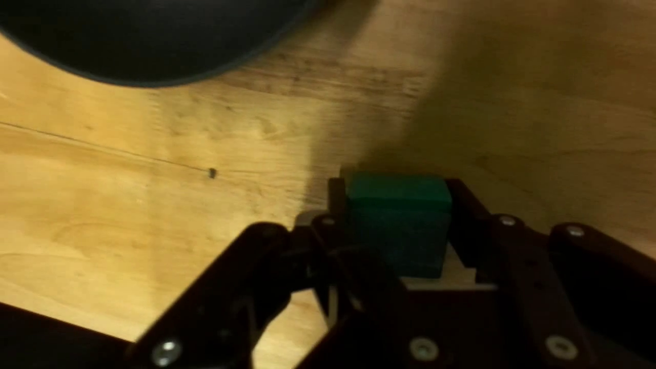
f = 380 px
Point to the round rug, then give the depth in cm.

I don't see a round rug.

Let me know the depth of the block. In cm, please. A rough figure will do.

15 centimeters

